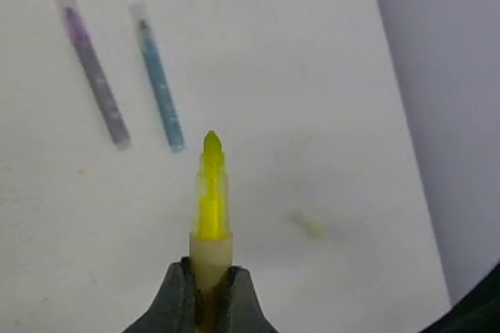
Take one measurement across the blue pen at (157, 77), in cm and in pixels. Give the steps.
True span ≈ 12.2 cm
Endpoints: (135, 4), (179, 150)
Apparent span = √((179 − 135)² + (150 − 4)²) = 152 px
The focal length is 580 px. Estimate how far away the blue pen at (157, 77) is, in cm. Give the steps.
Distance = focal length × true span / apparent span = 580 × 12.2 / 152 = 46.6 cm
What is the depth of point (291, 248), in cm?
53.8
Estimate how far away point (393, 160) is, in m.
0.719
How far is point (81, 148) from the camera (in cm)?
39.5
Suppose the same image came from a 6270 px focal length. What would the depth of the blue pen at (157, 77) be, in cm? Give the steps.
Distance = focal length × true span / apparent span = 6270 × 12.2 / 152 = 503.2 cm
